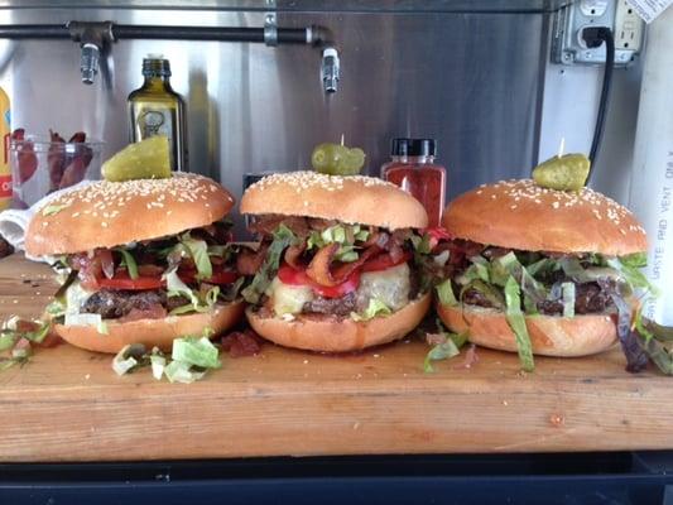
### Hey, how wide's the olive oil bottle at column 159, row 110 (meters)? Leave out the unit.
0.053

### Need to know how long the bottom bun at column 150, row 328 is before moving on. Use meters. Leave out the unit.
0.118

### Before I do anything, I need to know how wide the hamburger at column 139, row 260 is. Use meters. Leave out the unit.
0.135

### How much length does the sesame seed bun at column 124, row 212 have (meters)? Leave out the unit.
0.133

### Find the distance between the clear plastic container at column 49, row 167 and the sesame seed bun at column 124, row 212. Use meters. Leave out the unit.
0.333

